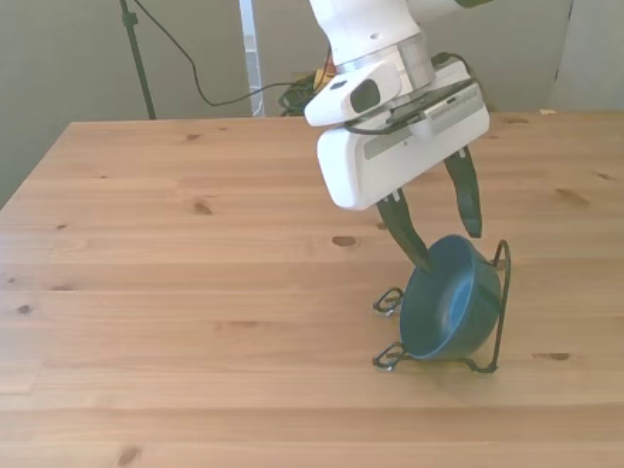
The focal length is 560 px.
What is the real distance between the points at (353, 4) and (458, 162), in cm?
19.7
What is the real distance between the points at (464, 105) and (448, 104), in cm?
1.9
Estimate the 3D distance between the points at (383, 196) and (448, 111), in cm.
11.5
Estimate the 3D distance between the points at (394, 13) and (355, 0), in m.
0.039
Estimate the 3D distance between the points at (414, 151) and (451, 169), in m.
0.072
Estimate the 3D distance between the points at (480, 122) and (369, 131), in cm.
14.4
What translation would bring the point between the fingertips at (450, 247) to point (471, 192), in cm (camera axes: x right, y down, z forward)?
2.3, -5.6, 0.5
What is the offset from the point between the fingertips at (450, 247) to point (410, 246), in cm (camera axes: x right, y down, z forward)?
-4.7, -0.8, -3.9
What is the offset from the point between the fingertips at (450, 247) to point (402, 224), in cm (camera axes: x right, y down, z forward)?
-5.6, -2.9, -4.6
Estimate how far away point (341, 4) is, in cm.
49.1
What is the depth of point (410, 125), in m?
0.535
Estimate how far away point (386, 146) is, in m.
0.515
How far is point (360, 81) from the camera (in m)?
0.489
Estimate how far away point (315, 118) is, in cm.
50.7
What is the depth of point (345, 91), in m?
0.487
